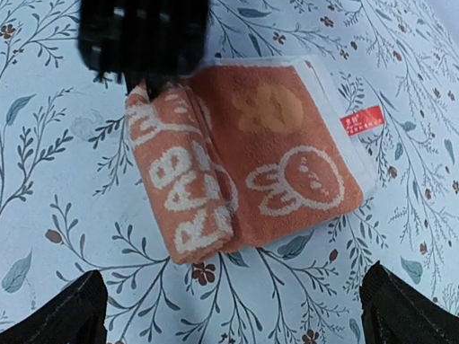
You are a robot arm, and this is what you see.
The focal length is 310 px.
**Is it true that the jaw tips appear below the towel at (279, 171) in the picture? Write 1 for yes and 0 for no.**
1

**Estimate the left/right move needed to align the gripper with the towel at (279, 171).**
right: 3.1 cm

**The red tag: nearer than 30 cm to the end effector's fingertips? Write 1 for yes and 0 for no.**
1

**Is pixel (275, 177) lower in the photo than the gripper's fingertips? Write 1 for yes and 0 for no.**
0

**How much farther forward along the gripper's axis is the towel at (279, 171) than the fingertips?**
around 10.4 cm

